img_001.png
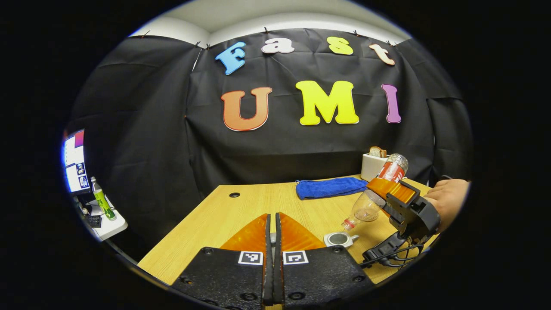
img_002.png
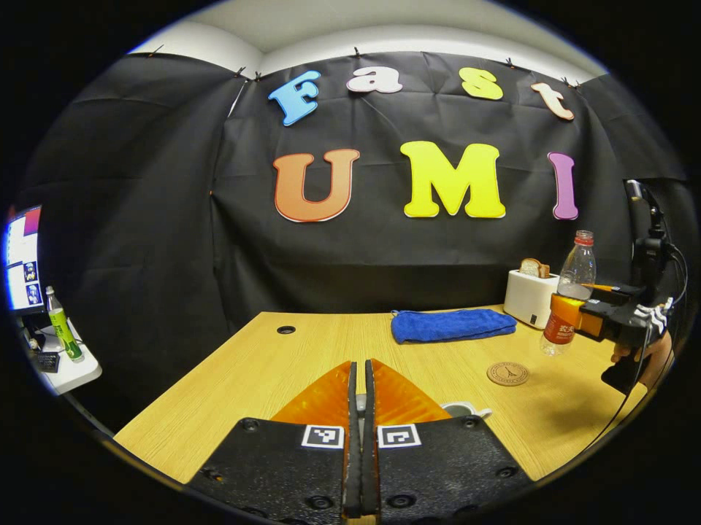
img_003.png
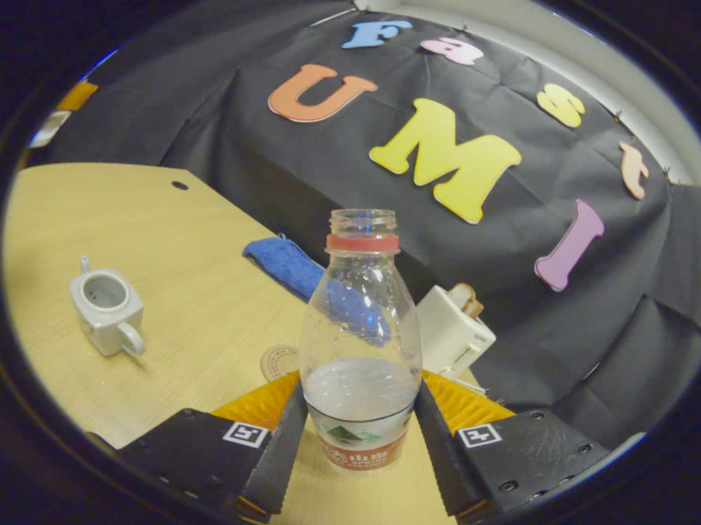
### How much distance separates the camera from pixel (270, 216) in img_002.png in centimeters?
74.6

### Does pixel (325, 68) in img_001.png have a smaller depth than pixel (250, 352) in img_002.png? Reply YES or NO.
NO

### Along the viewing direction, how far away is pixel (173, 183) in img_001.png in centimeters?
62.0

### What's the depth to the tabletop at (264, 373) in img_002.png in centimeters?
39.0

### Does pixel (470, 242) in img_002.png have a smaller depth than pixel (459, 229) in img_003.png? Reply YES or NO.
NO

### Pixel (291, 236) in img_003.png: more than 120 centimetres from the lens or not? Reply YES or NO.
NO

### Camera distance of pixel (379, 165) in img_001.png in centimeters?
50.8

